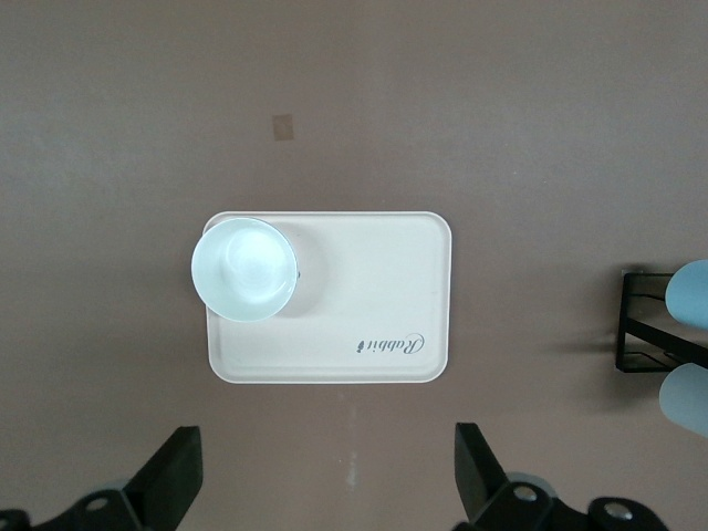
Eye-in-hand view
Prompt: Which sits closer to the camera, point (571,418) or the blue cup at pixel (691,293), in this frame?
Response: The blue cup at pixel (691,293) is nearer the lens.

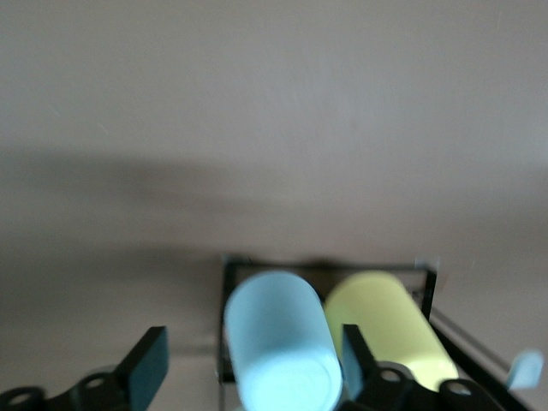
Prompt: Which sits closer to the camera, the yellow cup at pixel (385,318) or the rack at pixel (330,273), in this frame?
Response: The yellow cup is nearer the lens.

